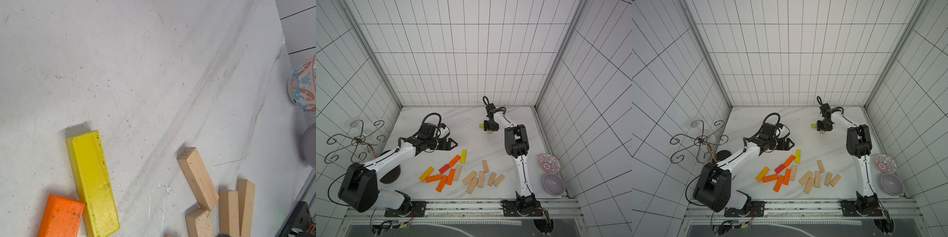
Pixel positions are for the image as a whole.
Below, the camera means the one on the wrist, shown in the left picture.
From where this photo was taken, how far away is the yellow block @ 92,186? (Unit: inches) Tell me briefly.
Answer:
Depth: 8.2in.
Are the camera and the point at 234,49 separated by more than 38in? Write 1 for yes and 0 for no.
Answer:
0
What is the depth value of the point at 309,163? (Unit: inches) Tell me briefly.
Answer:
Looks like 23.1in.
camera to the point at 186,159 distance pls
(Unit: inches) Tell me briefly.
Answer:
The depth is 12.1in.
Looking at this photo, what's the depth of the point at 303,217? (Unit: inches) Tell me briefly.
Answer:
21.7in.
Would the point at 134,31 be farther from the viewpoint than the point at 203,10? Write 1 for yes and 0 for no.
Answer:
0
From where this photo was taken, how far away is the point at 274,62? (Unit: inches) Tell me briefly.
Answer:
21.6in or so.
